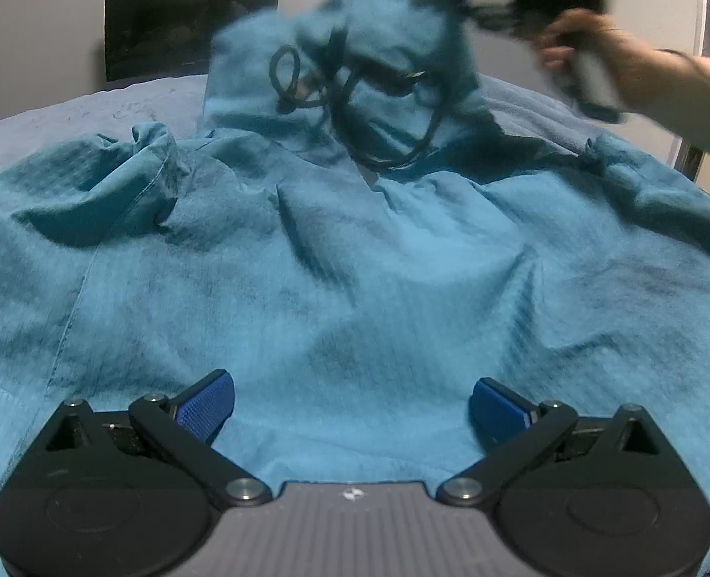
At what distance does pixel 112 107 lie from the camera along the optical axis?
476 mm

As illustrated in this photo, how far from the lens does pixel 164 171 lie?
162mm

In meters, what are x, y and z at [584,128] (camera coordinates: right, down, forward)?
(0.435, -0.306, 0.558)

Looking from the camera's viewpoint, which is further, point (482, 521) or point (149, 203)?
point (149, 203)

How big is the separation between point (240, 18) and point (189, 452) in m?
1.629

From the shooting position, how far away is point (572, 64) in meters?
0.251

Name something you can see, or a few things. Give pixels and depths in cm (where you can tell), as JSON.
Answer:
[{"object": "teal hooded garment", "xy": [343, 269]}, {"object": "blue blanket", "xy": [71, 109], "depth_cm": 49.6}]

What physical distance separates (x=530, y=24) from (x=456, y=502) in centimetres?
38.6

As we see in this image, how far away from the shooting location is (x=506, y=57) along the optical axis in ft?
5.474

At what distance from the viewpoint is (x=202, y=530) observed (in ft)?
0.154

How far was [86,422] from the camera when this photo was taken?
7.3cm

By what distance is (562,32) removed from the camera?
0.797 ft

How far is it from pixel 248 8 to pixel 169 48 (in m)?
0.357

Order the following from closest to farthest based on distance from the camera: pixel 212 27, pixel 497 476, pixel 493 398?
pixel 497 476 → pixel 493 398 → pixel 212 27

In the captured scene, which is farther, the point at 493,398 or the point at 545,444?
the point at 493,398

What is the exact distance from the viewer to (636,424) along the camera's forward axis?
7.3 cm

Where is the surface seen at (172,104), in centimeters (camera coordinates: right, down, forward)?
(-27.3, -27.7, 45.9)
